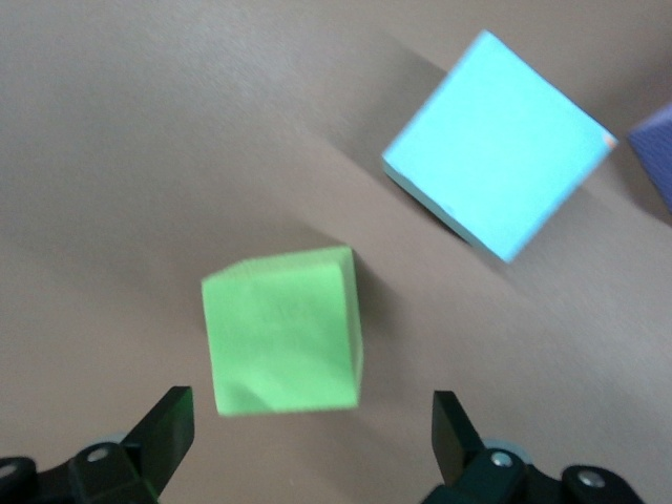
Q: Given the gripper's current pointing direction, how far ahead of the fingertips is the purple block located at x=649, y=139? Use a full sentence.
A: Along where the gripper points, the separation between its tips and the purple block located at x=649, y=139 is 0.028 m.
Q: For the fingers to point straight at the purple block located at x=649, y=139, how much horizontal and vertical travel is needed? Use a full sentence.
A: Along its own axes, the gripper should go toward the purple block located at x=649, y=139 by 0.150 m right and 0.113 m up.
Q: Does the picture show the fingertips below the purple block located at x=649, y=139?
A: Yes.
